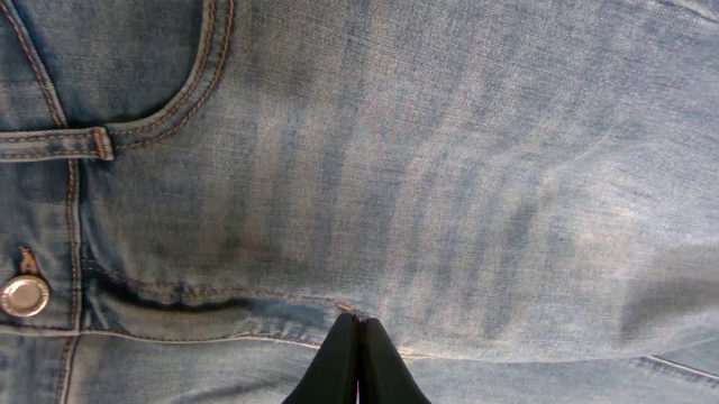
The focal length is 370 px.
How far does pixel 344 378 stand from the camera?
0.205 feet
